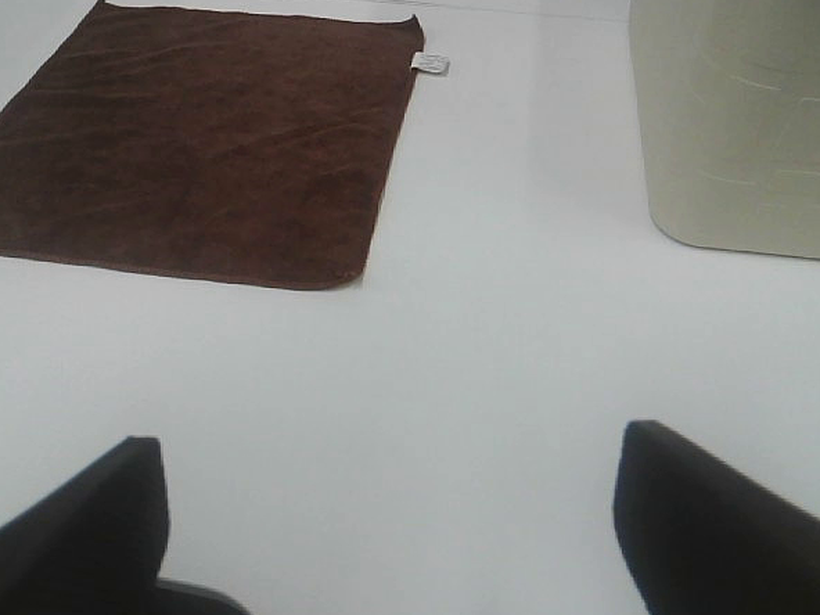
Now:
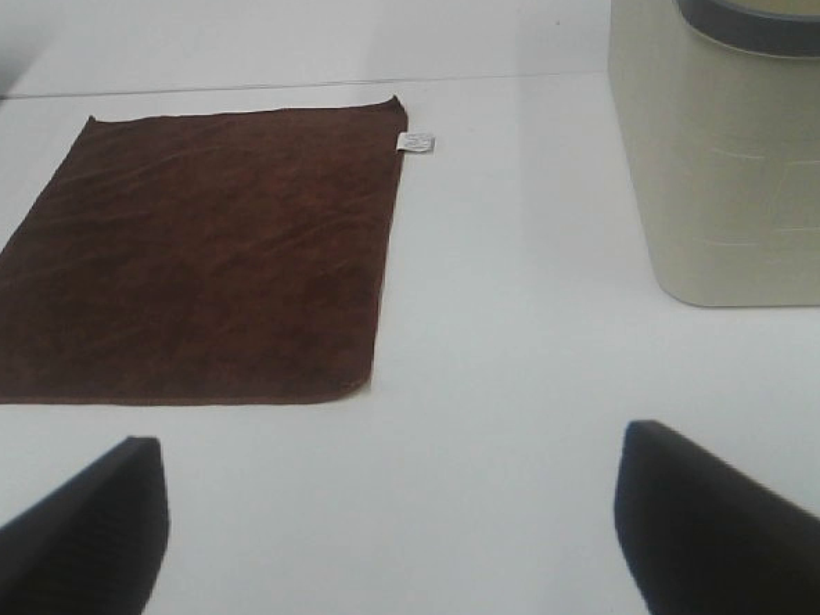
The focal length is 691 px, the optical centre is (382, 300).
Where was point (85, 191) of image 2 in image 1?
[90, 67]
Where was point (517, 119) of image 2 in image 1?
[532, 55]
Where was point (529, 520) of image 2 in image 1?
[505, 414]
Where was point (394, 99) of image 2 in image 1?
[413, 19]
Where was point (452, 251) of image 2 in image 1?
[455, 168]
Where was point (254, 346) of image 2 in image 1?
[250, 232]
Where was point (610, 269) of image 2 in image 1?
[607, 202]
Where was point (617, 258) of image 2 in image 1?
[615, 193]
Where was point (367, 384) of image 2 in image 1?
[360, 278]
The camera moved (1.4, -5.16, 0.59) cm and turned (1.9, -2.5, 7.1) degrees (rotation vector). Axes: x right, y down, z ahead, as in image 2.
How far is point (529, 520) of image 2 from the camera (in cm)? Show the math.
In image 1: (505, 414)
Lens distortion: small
Without the rotation = (505, 414) rotated by (-1.9, 2.5, -7.1) degrees = (552, 421)
Shift in y = 421 - 520 = -99 px
Pixels from centre = 421 - 300 = 121 px
Depth = (focal length · move down - pixels from centre · move ahead) / shift = (691 · (-5.16) - 121 · 0.59) / (-99) = (-3565.56 - 71.39) / (-99) = -3636.95 / (-99) = 36.7 cm
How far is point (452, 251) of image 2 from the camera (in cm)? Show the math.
In image 1: (455, 168)
Lens distortion: small
Without the rotation = (455, 168) rotated by (-1.9, 2.5, -7.1) degrees = (470, 181)
Shift in y = 181 - 251 = -70 px
Pixels from centre = 181 - 300 = -119 px
Depth = (focal length · move down - pixels from centre · move ahead) / shift = (691 · (-5.16) - (-119) · 0.59) / (-70) = (-3565.56 - (-70.21)) / (-70) = -3495.35 / (-70) = 49.9 cm
